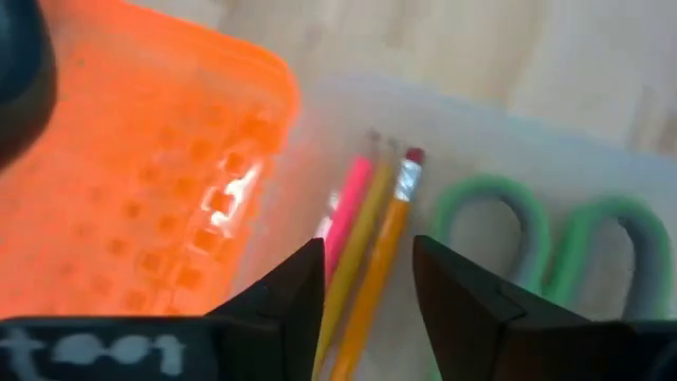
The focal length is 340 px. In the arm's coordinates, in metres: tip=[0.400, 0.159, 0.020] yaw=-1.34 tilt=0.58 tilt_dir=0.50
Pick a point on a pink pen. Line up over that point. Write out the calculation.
Pink pen: at (347, 216)
Where the gripper would land: (376, 255)
Error right in the image ≈ -0.011 m
Error up in the image ≈ 0.014 m
Image right, in the arm's axes = (cos(yaw), sin(yaw)) = (cos(-1.34), sin(-1.34)) = (0.229, -0.973)
Image up, in the arm's axes = (-sin(yaw), cos(yaw)) = (0.973, 0.229)
Move = error right * image right + error up * image up = -0.011 * (0.229, -0.973) + 0.014 * (0.973, 0.229) = (0.011, 0.014) m
New position = tip + move = (0.400, 0.159) + (0.011, 0.014) = (0.411, 0.173) m
Length of the move = sqrt(0.011^2 + 0.014^2) = 0.018 m
Already lined up (within 0.02 m)? 0.018 < 0.02, so yes
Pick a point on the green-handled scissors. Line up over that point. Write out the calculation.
Green-handled scissors: at (537, 235)
Where the gripper would land: (376, 255)
Error right in the image ≈ 0.056 m
Error up in the image ≈ 0.006 m
Image right, in the arm's axes = (cos(yaw), sin(yaw)) = (cos(-1.34), sin(-1.34)) = (0.229, -0.973)
Image up, in the arm's axes = (-sin(yaw), cos(yaw)) = (0.973, 0.229)
Move = error right * image right + error up * image up = 0.056 * (0.229, -0.973) + 0.006 * (0.973, 0.229) = (0.019, -0.053) m
New position = tip + move = (0.400, 0.159) + (0.019, -0.053) = (0.419, 0.106) m
Length of the move = sqrt(0.019^2 + (-0.053)^2) = 0.056 m
Already lined up (within 0.02 m)? 0.056 >= 0.02, so no
